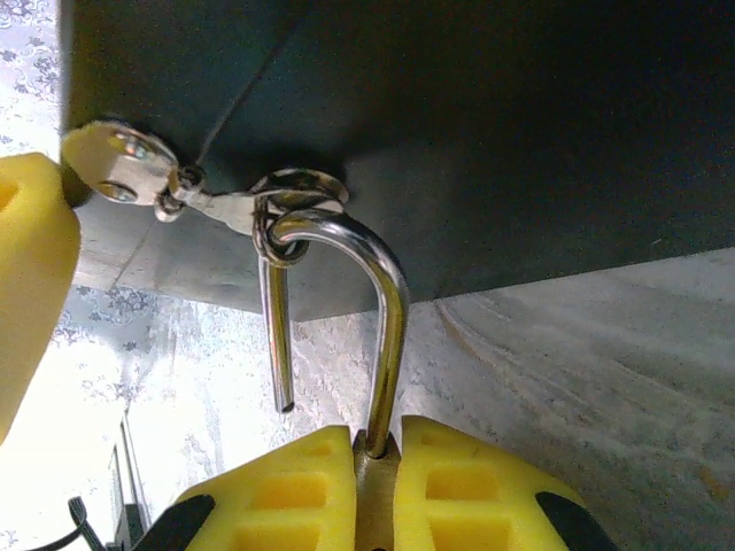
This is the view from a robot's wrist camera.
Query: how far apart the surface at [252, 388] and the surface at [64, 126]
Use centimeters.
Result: Straight line: 16.7 centimeters.
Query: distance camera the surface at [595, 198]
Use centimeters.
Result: Looks like 6.6 centimeters.
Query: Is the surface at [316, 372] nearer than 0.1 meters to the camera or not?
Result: no
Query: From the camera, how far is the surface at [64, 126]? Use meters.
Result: Roughly 0.065 meters from the viewpoint.
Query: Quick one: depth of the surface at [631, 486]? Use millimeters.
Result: 70 millimeters.
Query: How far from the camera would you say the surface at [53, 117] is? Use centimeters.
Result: Somewhere near 49.2 centimeters.
